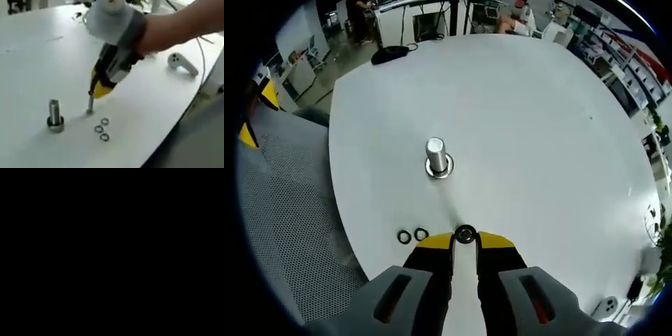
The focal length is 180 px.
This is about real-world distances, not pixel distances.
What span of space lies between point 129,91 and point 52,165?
28.7cm

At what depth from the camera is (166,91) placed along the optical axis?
51.7 cm

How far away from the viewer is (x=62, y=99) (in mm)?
414

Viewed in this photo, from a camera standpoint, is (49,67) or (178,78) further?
(178,78)

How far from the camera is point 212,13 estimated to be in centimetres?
21.4

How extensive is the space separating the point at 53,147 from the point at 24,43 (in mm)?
512

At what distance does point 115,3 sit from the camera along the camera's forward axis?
213 mm

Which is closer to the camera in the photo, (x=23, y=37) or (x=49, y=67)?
(x=49, y=67)

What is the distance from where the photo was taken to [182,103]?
19.12 inches

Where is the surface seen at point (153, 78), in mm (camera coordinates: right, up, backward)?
(137, 19, -571)

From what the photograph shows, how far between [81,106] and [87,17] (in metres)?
0.222

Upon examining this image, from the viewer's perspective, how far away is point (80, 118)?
0.373 meters

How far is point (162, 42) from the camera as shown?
0.843ft

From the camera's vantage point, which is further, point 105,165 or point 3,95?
point 3,95

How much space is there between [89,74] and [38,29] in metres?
0.467

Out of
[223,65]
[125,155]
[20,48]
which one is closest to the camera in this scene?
[125,155]

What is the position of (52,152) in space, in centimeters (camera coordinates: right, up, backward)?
(-10.6, -12.4, -29.2)

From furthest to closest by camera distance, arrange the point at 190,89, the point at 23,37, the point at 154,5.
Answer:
1. the point at 154,5
2. the point at 23,37
3. the point at 190,89

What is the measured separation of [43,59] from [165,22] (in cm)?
43.8

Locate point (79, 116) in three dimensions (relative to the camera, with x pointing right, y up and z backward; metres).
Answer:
(-0.071, -0.070, -0.378)

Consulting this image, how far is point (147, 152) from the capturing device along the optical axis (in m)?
0.329

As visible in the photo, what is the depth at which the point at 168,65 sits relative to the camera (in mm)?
673

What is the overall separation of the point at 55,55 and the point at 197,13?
490 mm
